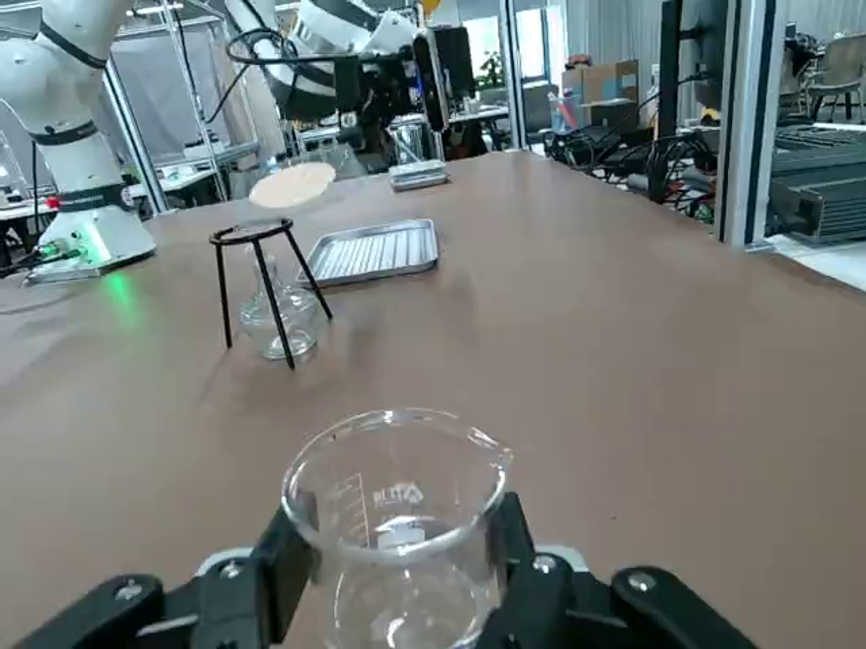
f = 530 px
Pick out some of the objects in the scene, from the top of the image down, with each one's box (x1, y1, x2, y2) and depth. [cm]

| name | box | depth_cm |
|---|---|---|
| silver metal tray | [307, 219, 438, 287] | 79.5 |
| clear glass flask | [240, 249, 326, 361] | 52.1 |

